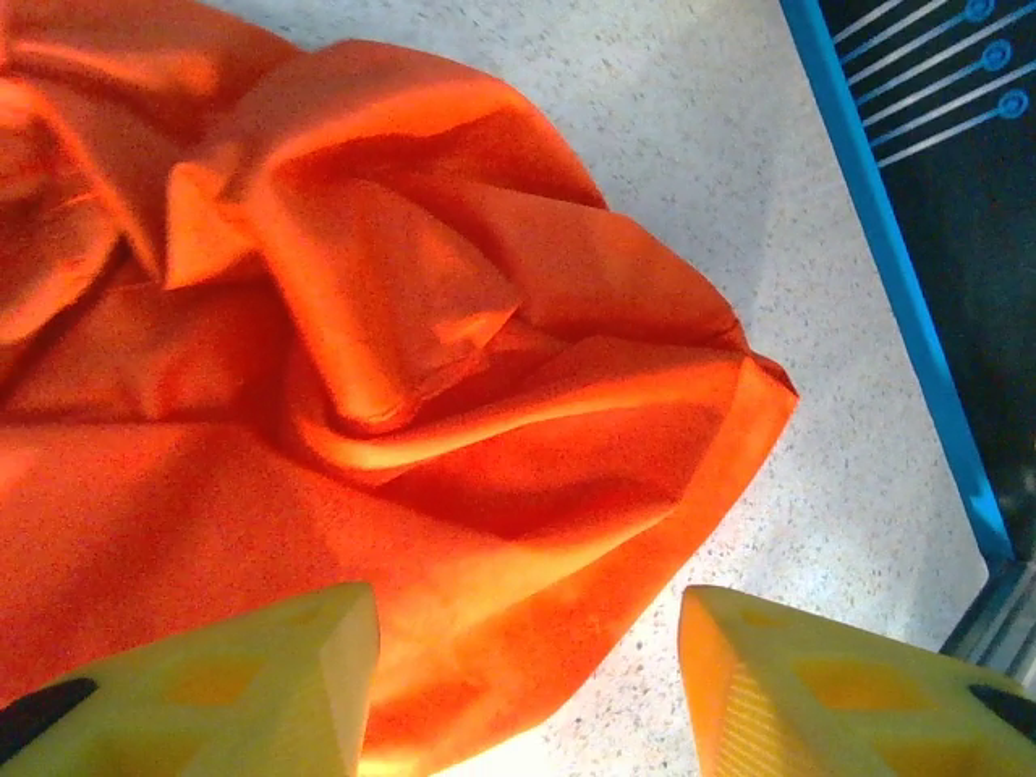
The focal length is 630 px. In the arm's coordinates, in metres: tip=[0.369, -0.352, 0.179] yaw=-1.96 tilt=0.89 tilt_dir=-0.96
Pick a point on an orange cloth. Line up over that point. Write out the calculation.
Orange cloth: at (335, 327)
Where the gripper would land: (338, 582)
Error right in the image ≈ -0.010 m
Error up in the image ≈ 0.065 m
Image right, in the arm's axes = (cos(yaw), sin(yaw)) = (cos(-1.96), sin(-1.96)) = (-0.379, -0.925)
Image up, in the arm's axes = (-sin(yaw), cos(yaw)) = (0.925, -0.379)
Move = error right × image right + error up × image up = -0.010 × (-0.379, -0.925) + 0.065 × (0.925, -0.379) = (0.064, -0.015) m
New position = tip + move = (0.369, -0.352) + (0.064, -0.015) = (0.433, -0.367) m
Length of the move = √(0.064² + (-0.015)²) = 0.066 m
Lined up before moving (within 0.02 m)? 0.066 ≥ 0.02, so no
